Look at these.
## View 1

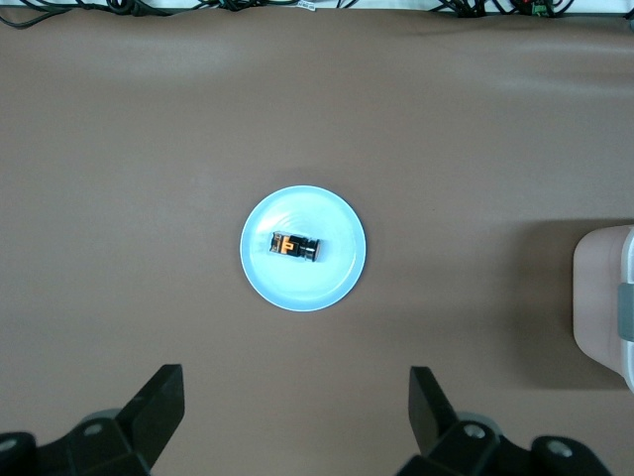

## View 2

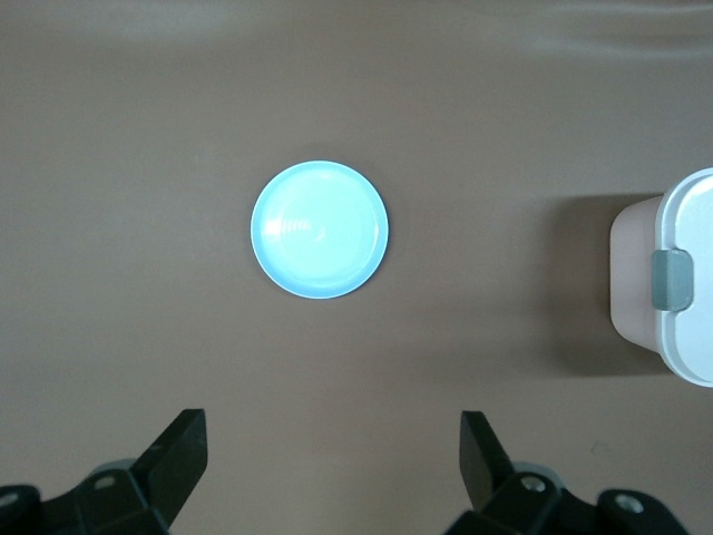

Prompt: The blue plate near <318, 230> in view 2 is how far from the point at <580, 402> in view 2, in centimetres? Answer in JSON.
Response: {"answer_cm": 44.6}

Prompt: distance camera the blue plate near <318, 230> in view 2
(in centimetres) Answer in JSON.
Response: {"answer_cm": 59.7}

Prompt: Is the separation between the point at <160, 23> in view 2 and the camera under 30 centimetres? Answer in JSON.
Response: {"answer": false}

